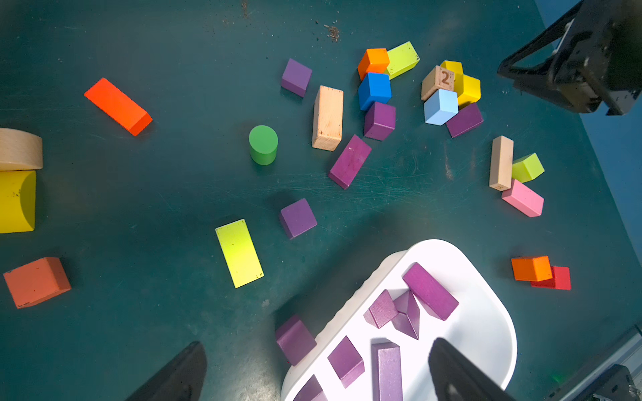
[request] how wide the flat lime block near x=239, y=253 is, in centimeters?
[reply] 2.9
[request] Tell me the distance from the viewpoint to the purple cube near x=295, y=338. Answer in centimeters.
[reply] 21.5
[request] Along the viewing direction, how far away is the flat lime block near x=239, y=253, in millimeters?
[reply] 225
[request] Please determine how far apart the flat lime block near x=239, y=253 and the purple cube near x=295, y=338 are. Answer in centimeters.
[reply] 9.4
